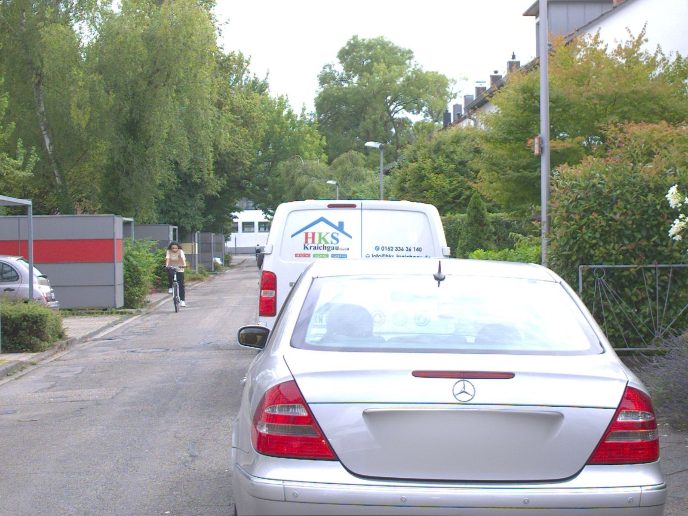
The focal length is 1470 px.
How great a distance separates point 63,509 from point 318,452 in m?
3.55

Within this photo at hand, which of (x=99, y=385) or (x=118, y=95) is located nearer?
(x=99, y=385)

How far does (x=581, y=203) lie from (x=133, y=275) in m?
21.9

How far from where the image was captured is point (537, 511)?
5.34 m

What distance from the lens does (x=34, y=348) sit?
2234 cm

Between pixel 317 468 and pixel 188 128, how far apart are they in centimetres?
4504

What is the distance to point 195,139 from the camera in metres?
50.0

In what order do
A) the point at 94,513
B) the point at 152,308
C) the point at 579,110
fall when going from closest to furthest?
the point at 94,513
the point at 579,110
the point at 152,308

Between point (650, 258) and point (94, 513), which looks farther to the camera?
point (650, 258)

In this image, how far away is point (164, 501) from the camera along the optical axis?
347 inches

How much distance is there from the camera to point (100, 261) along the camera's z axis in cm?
3495

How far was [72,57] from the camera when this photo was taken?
4754 cm

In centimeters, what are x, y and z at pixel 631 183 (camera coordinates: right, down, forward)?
(297, -76, 1522)

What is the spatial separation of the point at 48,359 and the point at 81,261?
14497 mm

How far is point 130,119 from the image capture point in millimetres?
49065

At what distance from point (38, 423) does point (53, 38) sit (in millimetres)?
37554

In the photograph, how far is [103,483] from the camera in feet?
31.1

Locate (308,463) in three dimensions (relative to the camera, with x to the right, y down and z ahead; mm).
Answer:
(-132, 755, 5451)

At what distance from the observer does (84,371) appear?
1876 cm

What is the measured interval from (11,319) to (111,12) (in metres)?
34.1

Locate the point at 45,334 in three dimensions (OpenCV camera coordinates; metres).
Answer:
(-4.56, 1.16, 22.45)

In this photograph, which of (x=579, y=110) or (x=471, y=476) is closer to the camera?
(x=471, y=476)

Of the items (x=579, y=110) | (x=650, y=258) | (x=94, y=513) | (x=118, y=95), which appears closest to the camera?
(x=94, y=513)
